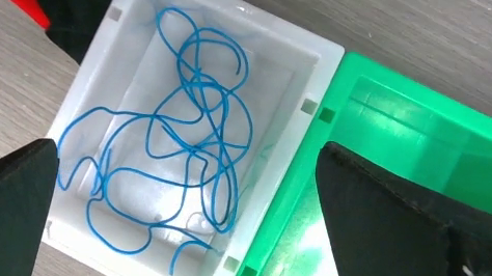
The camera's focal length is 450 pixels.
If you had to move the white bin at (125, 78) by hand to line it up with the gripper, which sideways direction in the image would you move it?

right

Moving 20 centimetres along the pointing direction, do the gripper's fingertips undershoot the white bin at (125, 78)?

nope

